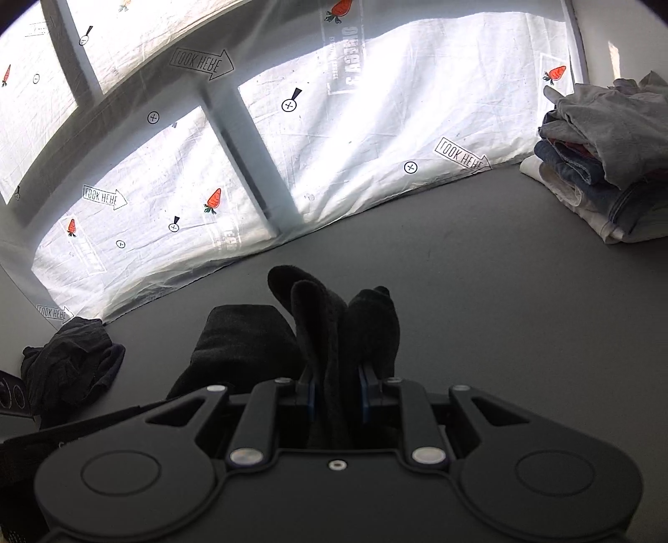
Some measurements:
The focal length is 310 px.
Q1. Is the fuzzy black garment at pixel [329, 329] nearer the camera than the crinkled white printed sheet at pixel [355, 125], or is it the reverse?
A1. the fuzzy black garment

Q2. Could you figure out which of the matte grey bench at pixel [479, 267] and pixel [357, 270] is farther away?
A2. pixel [357, 270]

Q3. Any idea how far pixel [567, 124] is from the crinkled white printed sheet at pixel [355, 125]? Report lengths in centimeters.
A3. 39.2cm

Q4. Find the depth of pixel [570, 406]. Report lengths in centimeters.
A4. 22.9cm

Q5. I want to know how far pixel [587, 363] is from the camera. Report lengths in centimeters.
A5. 24.9cm

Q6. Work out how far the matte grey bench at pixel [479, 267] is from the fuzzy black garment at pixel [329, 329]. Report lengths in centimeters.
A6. 34.4cm

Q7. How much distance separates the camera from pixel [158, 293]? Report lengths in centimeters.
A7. 75.6cm

